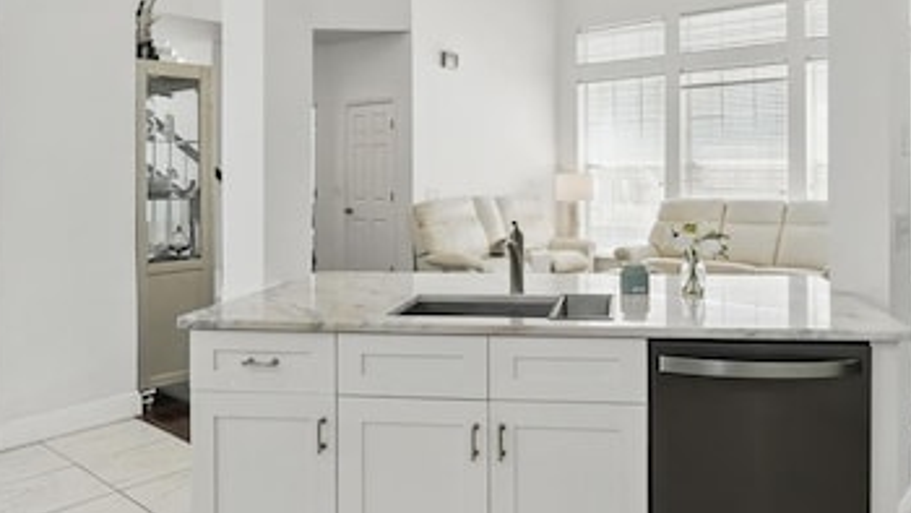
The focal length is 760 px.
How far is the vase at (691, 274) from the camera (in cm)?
253.7
